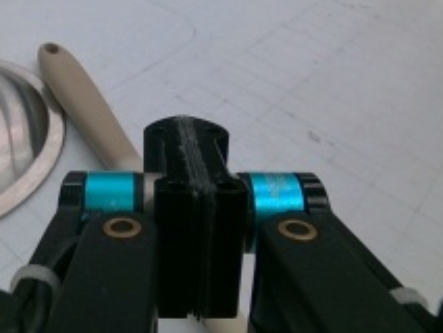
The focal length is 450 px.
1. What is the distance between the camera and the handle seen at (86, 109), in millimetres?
235 millimetres
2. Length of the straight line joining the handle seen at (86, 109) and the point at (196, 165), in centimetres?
17.2 centimetres
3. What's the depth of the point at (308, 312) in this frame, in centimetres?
5.8 centimetres
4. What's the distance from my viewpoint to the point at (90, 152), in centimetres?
23.3 centimetres
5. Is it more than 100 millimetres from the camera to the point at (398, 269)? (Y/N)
Y
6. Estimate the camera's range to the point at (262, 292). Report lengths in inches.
2.8 inches
